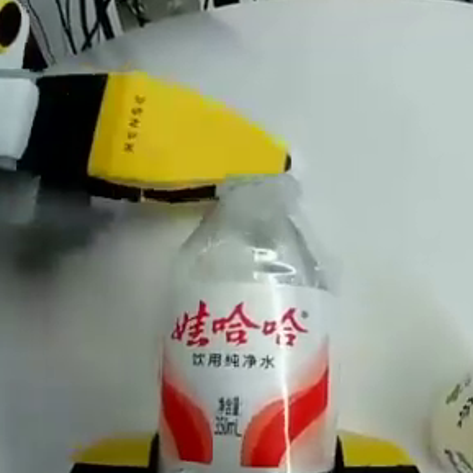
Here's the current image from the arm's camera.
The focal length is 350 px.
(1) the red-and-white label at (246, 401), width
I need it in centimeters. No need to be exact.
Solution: 4 cm
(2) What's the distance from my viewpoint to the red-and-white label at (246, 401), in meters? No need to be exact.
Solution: 0.08 m
